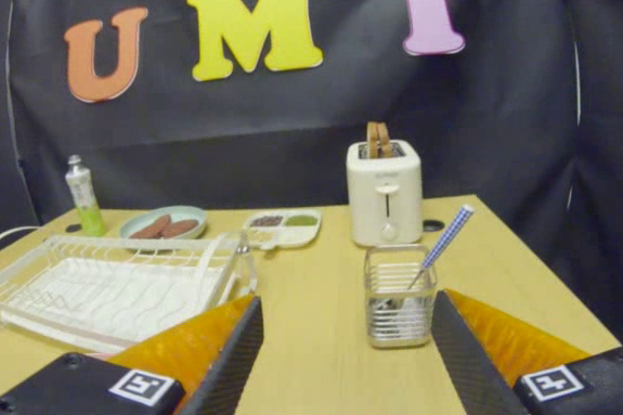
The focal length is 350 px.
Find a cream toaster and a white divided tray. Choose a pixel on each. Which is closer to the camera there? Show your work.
Cream toaster: pixel (385, 191), depth ≈ 54.9 cm
White divided tray: pixel (282, 227), depth ≈ 67.9 cm
Depths: 54.9 < 67.9
Answer: cream toaster
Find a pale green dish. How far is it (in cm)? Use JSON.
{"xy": [164, 223], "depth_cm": 69.6}
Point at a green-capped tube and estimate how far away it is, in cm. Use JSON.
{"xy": [82, 195], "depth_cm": 60.2}
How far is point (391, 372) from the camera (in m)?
0.28
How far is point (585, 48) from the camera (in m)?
0.74
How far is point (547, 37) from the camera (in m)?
0.80
